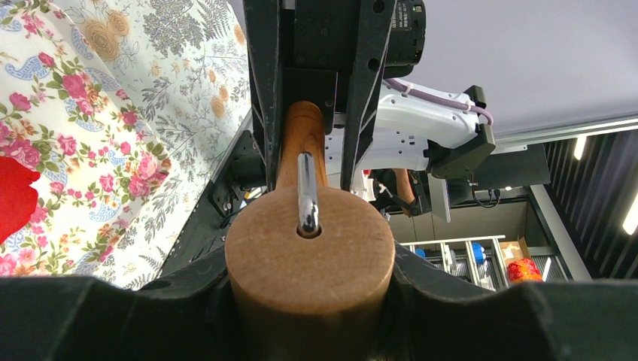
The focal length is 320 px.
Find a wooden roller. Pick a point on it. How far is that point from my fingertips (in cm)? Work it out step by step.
Where the fingertips would meet: at (315, 224), depth ~ 14.9 cm
Wooden roller: at (308, 281), depth ~ 6.7 cm
Ahead = object depth - fingertip depth = 6.7 - 14.9 = -8.2 cm
Right of the fingertips ~ 0.0 cm
Down from the fingertips ~ 0.1 cm
Distance = sqrt(ahead**2 + right**2 + down**2) = sqrt((-8.2)**2 + 0.0**2 + 0.1**2) = 8.2 cm
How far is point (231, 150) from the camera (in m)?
0.60
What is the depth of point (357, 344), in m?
0.08
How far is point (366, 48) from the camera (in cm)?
19.4
